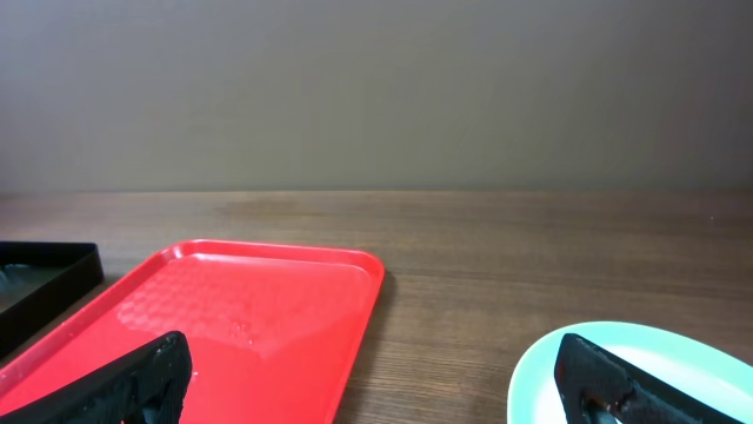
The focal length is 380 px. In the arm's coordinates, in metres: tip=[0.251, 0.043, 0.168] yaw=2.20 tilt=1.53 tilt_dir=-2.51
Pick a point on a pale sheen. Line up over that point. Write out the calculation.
Pale sheen: pixel (237, 306)
Where the gripper would land: below the picture
Offset right in the picture ≈ -0.159 m
Offset up in the picture ≈ 0.238 m
Picture right, in the arm's axes = (cos(yaw), sin(yaw)) = (cos(2.20), sin(2.20)) = (-0.589, 0.808)
Picture up, in the arm's axes = (-sin(yaw), cos(yaw)) = (-0.808, -0.589)
Move = offset right · picture right + offset up · picture up = -0.159 · (-0.589, 0.808) + 0.238 · (-0.808, -0.589) = (-0.099, -0.269) m
Target = tip + move = (0.251, 0.043) + (-0.099, -0.269) = (0.152, -0.226) m
Length of the move = √((-0.099)² + (-0.269)²) = 0.287 m
Already lined up (within 0.02 m)? 0.287 ≥ 0.02, so no
